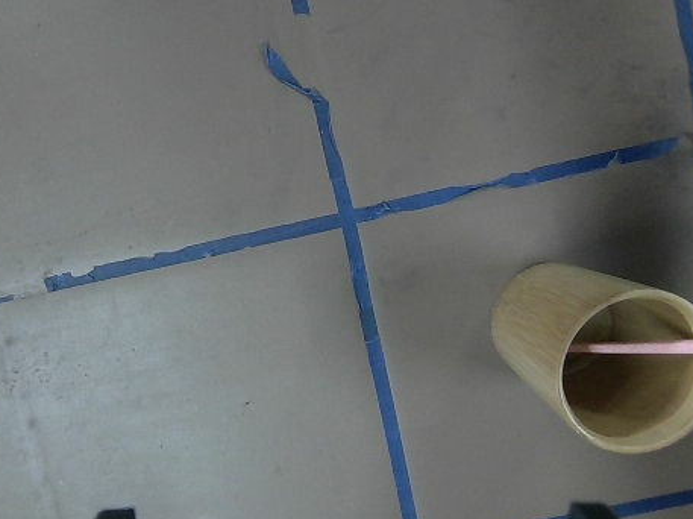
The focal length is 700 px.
Less than 100 centimetres between the lens and the surface at column 660, row 178? Answer yes or no.
Answer: Yes.
Give the depth of the surface at column 537, row 275 relative to the camera. (in cm)
Answer: 45.0 centimetres.
Can you tell how far the surface at column 185, row 108 is from the camera? (in cm)
Answer: 45.4 centimetres.
From where this photo was taken, how far away is the surface at column 167, row 172? (in cm)
Answer: 45.8 centimetres.
Estimate how far from the lens the surface at column 272, row 434 is. (in cm)
Answer: 48.1 centimetres.
What's the range from the camera to the surface at column 413, row 220? (in cm)
Answer: 46.9 centimetres.
